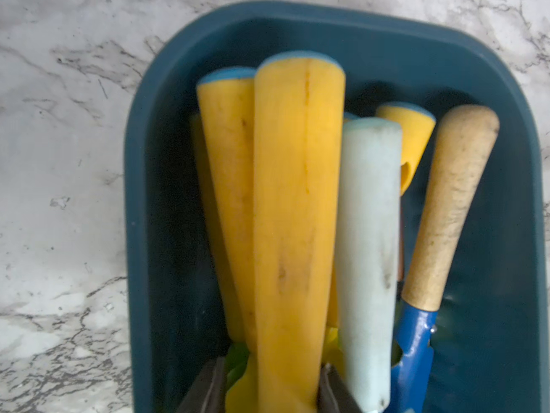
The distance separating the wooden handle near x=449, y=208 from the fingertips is 103 mm.
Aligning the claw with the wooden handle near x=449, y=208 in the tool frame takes 82 mm to the right and 33 mm up.
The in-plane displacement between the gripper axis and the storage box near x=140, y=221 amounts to 36 mm to the left and 51 mm up.
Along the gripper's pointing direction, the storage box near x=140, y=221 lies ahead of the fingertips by 8 mm.
